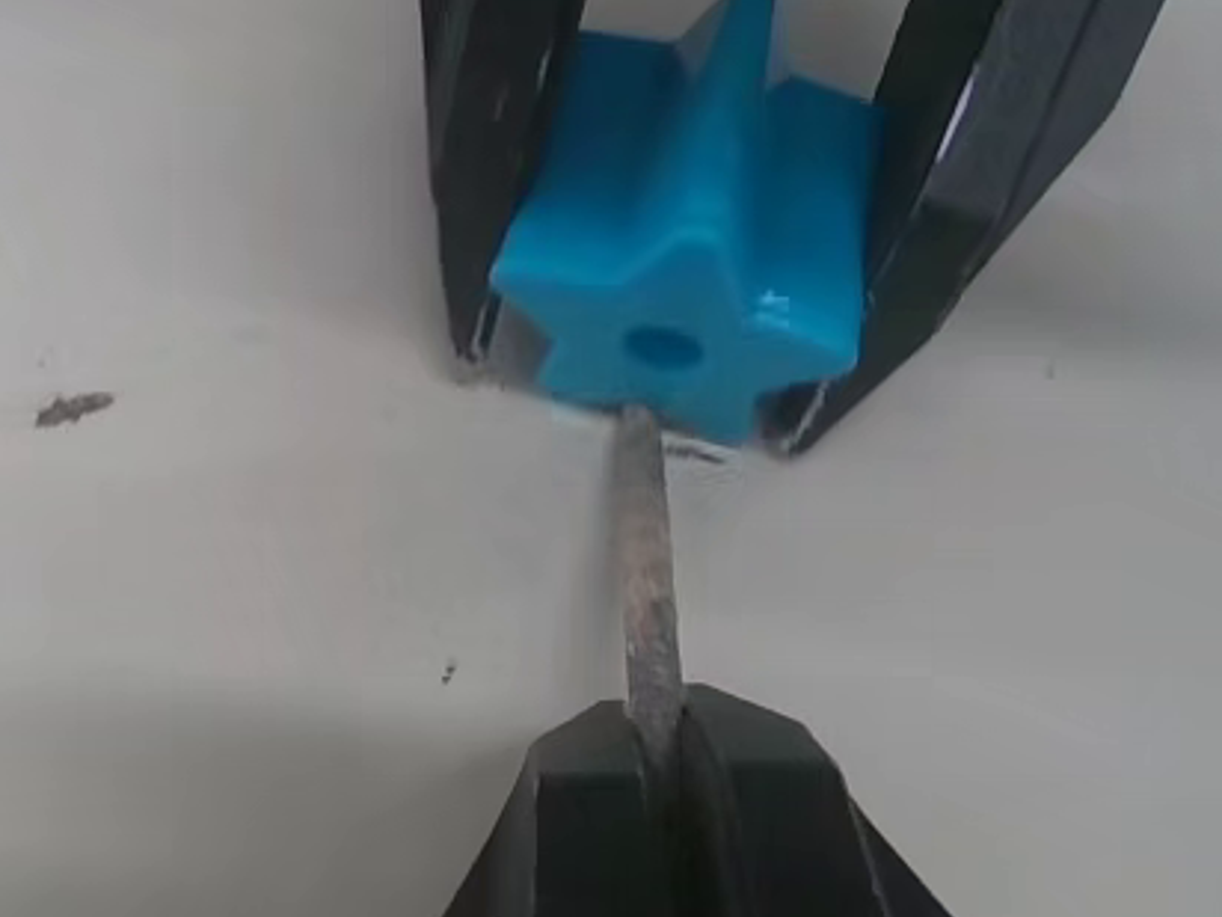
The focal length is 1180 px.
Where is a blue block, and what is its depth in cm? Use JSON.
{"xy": [686, 241], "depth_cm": 9.2}
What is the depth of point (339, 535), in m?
0.111
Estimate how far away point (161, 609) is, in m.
0.107
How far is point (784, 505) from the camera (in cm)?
11.7
